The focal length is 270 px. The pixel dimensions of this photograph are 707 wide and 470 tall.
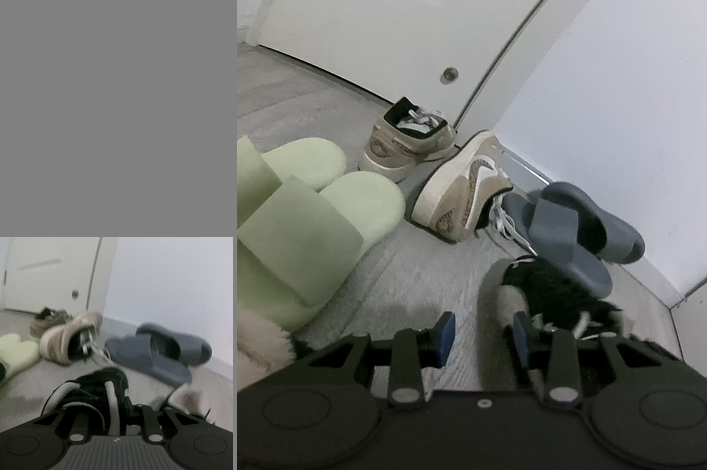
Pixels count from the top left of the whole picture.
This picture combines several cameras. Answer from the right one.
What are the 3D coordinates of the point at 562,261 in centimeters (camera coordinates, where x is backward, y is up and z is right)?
(-42.3, -4.4, 14.8)

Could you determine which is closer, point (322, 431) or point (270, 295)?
point (322, 431)

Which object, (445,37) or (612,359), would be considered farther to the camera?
(445,37)

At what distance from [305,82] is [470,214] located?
21.99 inches

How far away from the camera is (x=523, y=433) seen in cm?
4.4

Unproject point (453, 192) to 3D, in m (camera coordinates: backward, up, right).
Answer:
(-0.307, 0.048, -0.021)

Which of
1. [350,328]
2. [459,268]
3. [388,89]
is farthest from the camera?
[388,89]

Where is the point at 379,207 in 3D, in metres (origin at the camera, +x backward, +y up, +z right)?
(-0.288, 0.032, -0.105)

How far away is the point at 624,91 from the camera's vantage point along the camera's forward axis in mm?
414

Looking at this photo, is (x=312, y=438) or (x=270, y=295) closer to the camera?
(x=312, y=438)

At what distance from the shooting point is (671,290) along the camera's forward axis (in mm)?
610

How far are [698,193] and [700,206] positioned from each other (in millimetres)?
35

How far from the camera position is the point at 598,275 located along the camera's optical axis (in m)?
0.45

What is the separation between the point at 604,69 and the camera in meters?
0.40

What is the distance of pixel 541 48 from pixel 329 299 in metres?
0.52

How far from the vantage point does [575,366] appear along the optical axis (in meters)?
0.07

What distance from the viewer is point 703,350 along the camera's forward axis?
0.45 m

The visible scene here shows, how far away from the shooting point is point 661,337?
49.7cm

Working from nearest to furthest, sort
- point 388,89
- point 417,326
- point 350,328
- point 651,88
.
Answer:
1. point 350,328
2. point 417,326
3. point 651,88
4. point 388,89

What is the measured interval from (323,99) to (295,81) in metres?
0.13

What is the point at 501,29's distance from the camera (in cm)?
40.8

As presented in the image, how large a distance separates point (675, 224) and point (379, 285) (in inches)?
25.84

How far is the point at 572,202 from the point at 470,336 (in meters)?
0.34
